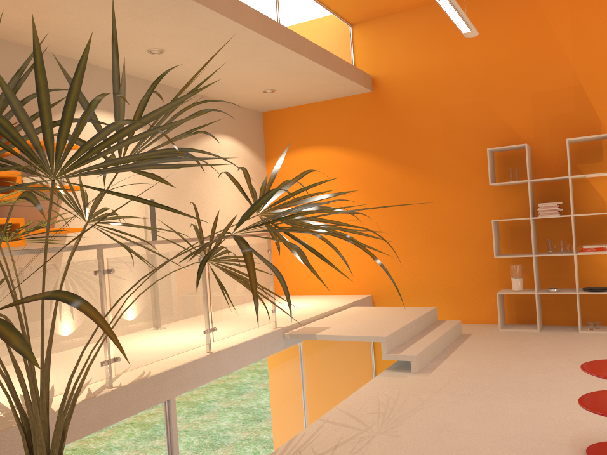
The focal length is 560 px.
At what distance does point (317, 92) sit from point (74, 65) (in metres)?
2.98

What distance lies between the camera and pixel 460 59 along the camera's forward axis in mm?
6669

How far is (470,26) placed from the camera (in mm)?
4623

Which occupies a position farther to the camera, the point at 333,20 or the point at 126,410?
the point at 333,20

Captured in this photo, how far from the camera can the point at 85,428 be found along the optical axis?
324 cm

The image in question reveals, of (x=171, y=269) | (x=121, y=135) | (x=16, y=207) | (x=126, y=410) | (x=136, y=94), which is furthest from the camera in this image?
(x=136, y=94)

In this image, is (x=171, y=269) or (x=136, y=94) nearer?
(x=171, y=269)

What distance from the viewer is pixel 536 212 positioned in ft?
20.7

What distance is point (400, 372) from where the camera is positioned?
4.71m

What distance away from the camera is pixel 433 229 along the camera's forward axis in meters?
6.87

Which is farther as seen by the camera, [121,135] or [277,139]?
[277,139]

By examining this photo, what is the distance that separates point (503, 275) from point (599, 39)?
8.92 feet

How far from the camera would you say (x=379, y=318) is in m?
5.73

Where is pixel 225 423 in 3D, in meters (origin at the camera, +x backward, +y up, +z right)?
(-4.47, -1.56, -0.62)

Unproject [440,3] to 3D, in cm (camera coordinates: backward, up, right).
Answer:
(-407, 161, 98)

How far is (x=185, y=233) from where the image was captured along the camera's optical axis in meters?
6.35

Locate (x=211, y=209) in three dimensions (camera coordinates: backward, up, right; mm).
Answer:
(-6793, 214, -1115)

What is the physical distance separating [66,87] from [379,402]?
3.80 meters

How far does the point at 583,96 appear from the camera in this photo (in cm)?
607

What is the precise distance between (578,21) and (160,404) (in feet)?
18.6

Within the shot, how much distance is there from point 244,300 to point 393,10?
4.22 meters

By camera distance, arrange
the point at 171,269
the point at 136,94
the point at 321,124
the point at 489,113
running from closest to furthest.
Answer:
the point at 171,269
the point at 136,94
the point at 489,113
the point at 321,124

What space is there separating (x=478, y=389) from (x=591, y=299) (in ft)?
8.94
